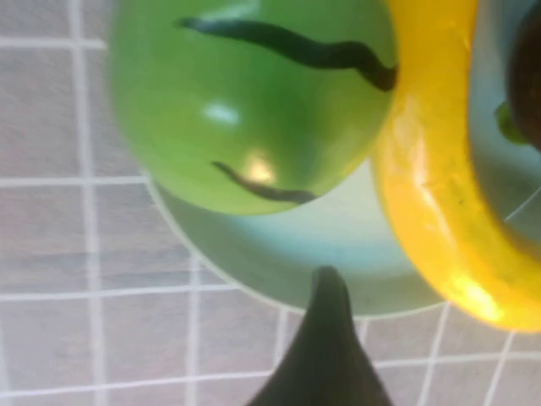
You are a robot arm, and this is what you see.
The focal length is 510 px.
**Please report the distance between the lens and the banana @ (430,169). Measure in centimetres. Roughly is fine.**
15 cm

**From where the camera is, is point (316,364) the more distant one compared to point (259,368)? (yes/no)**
No

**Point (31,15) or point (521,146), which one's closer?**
Point (31,15)

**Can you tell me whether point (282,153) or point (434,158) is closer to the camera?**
Point (282,153)

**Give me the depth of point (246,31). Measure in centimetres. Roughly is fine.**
10 cm

